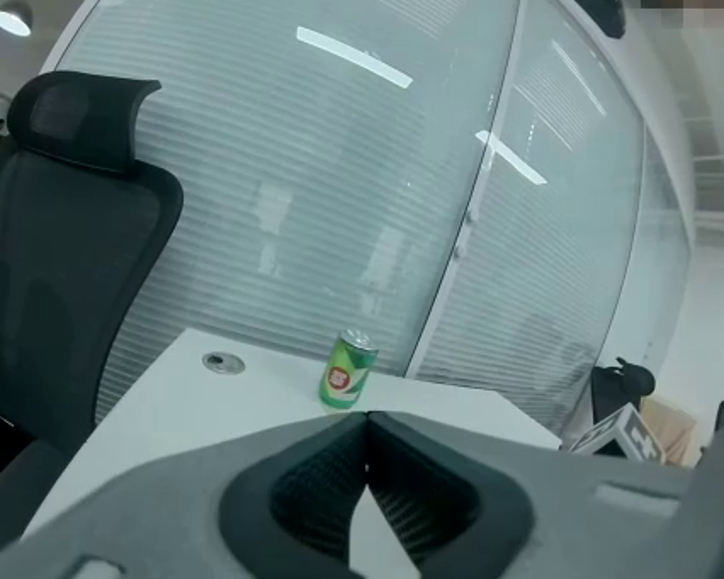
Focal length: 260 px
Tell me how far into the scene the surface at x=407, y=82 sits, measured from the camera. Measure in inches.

19.7 inches

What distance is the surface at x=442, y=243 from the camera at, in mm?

607 millimetres

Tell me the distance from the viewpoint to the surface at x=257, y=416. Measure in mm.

287 millimetres

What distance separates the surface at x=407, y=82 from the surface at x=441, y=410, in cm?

73.1 centimetres

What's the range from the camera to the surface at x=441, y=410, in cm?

46.5 centimetres

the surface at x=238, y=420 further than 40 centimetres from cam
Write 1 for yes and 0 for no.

0

